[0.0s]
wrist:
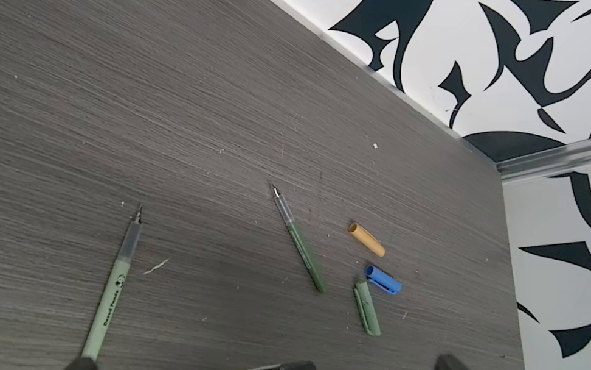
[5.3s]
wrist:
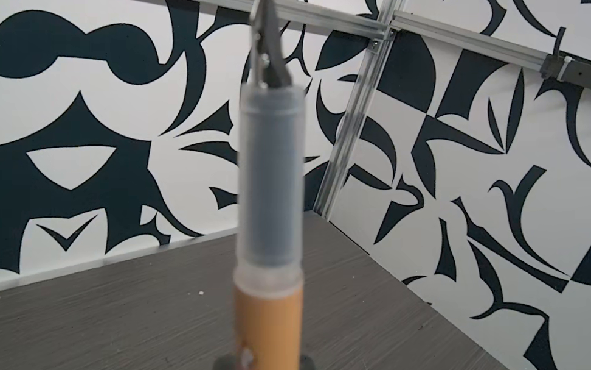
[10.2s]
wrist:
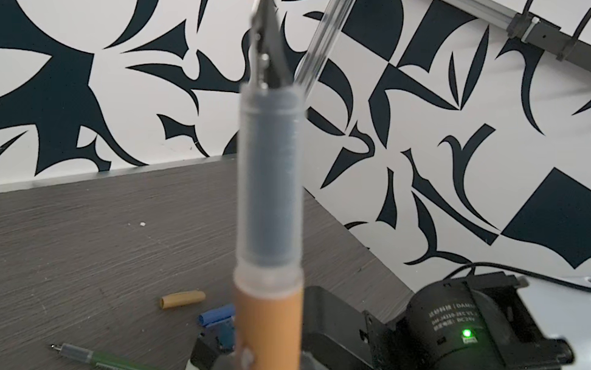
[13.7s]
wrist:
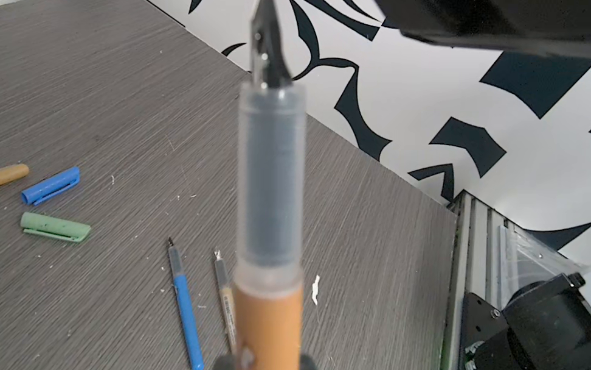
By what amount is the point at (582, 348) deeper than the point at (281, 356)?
approximately 11.7 inches
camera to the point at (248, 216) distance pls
approximately 2.6 inches
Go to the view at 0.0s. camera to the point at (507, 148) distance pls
approximately 33.7 inches
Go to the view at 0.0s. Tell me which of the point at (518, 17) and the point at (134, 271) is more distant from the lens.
the point at (518, 17)
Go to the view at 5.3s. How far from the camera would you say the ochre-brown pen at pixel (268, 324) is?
approximately 2.7 inches
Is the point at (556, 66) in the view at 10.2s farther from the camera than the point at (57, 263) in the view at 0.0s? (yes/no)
yes
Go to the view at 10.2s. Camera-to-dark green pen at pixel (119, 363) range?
approximately 16.3 inches
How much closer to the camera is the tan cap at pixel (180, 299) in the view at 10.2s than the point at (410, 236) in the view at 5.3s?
15.5 inches
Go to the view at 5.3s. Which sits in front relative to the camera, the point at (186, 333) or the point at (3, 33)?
the point at (3, 33)
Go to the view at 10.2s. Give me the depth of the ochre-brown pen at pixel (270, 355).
approximately 2.8 inches
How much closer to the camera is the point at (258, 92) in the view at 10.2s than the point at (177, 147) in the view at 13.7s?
17.4 inches
